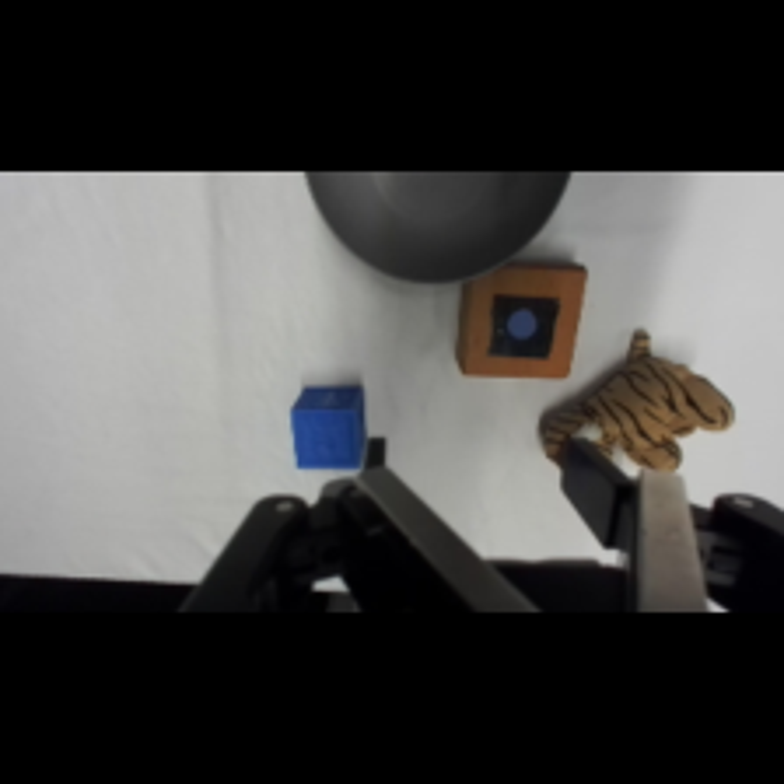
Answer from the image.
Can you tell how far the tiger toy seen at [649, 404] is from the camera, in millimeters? 338 millimeters
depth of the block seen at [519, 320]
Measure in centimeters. 33.7 centimeters
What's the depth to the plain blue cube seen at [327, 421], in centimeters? 36.1 centimeters
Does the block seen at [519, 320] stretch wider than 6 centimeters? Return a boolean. true
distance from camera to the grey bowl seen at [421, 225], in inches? 13.5 inches
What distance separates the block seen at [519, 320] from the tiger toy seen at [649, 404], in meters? 0.124 meters
